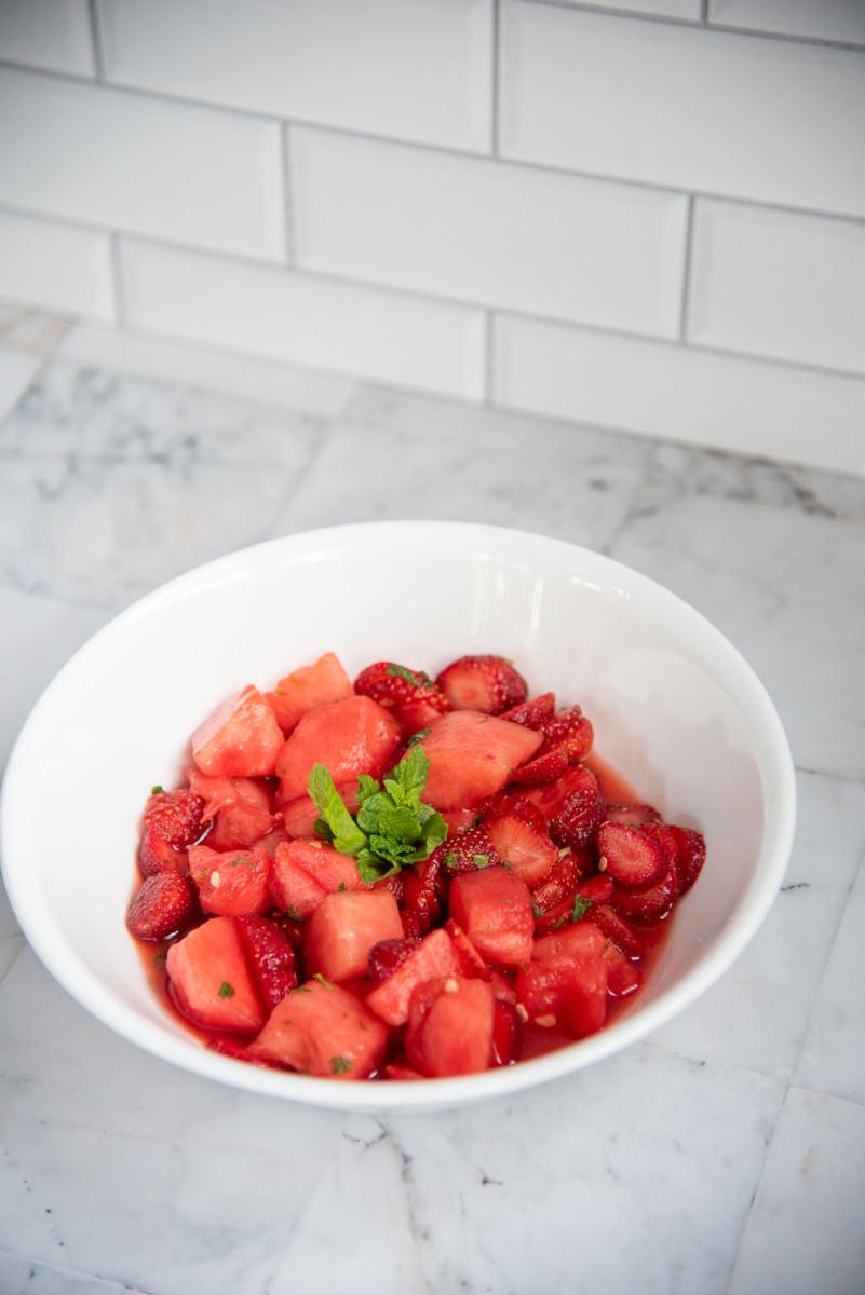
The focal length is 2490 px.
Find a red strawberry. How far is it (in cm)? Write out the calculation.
Pixel: (403, 693)
Opposite edges: (362, 669), (443, 713)
Apparent span = sqrt((443 - 362)**2 + (713 - 669)**2) = 92 px
Physical span ~ 3.5 cm
Depth = focal length * physical span / apparent span = 2490 * 3.5 / 92 = 94.7 cm
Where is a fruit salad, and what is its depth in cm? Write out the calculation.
Pixel: (403, 874)
Opposite edges: (138, 886), (702, 862)
Apparent span = sqrt((702 - 138)**2 + (886 - 862)**2) = 565 px
Physical span ~ 19.7 cm
Depth = focal length * physical span / apparent span = 2490 * 19.7 / 565 = 86.8 cm
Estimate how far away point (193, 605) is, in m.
0.930
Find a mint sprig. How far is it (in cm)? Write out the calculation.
Pixel: (381, 817)
Opposite edges: (319, 812), (446, 823)
Apparent span = sqrt((446 - 319)**2 + (823 - 812)**2) = 127 px
Physical span ~ 4.4 cm
Depth = focal length * physical span / apparent span = 2490 * 4.4 / 127 = 86.3 cm
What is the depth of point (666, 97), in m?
1.022
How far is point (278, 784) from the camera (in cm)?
92.8
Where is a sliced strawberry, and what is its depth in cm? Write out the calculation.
Pixel: (482, 684)
Opposite edges: (436, 680), (527, 689)
Apparent span = sqrt((527 - 436)**2 + (689 - 680)**2) = 91 px
Physical span ~ 3.4 cm
Depth = focal length * physical span / apparent span = 2490 * 3.4 / 91 = 93.0 cm
